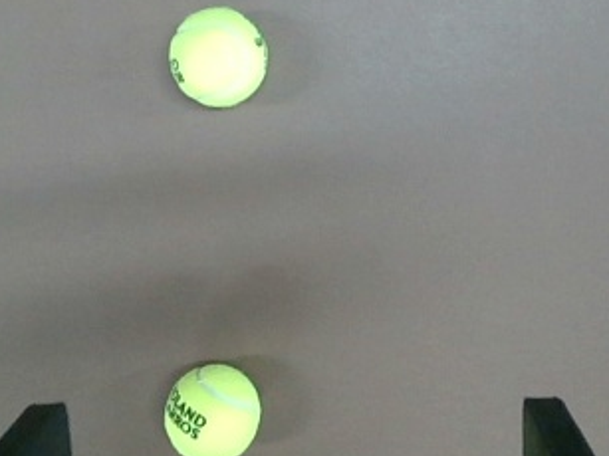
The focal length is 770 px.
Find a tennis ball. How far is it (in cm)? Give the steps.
Position in the image: (213, 403)
Endpoints: (165, 414), (260, 414)
Span in the image = 260 - 165 = 95 px
True span ~ 6.5 cm
Depth = focal length * true span / span in the image = 770 * 6.5 / 95 = 52.7 cm
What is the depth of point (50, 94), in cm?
56.1
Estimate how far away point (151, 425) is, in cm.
58.2
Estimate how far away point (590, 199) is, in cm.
57.2
